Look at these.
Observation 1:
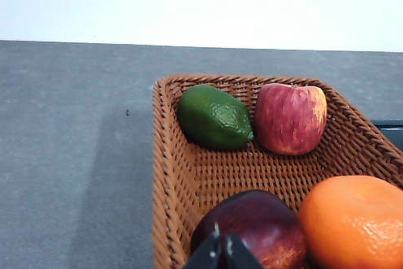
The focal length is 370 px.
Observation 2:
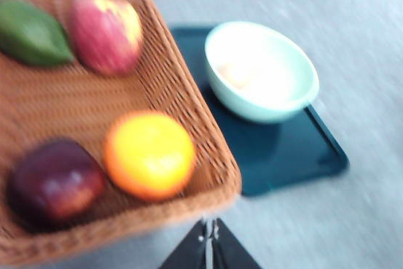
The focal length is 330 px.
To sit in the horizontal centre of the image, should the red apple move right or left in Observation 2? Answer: right
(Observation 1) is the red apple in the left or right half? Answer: right
